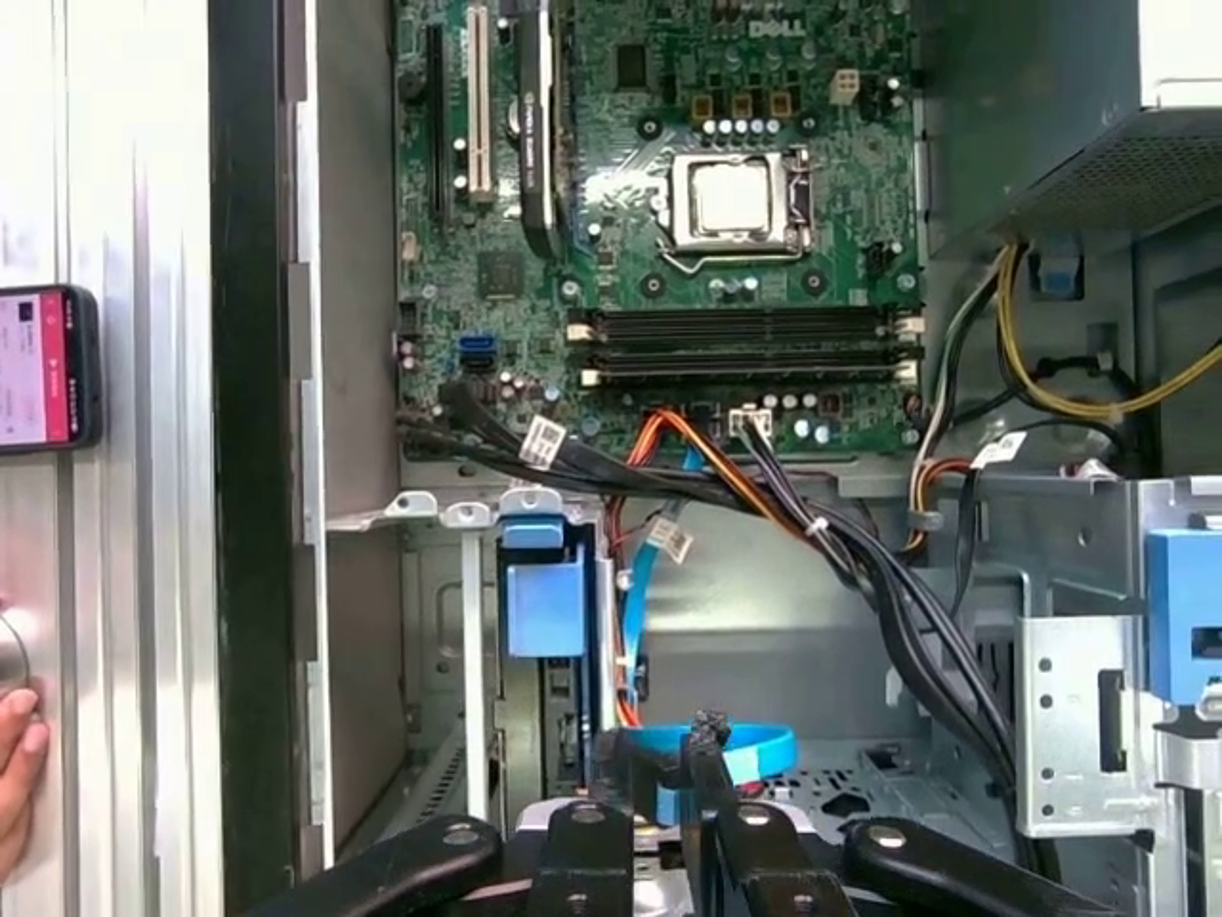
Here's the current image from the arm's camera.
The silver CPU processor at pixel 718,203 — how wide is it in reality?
66 millimetres

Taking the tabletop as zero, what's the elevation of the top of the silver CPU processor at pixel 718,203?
21 millimetres

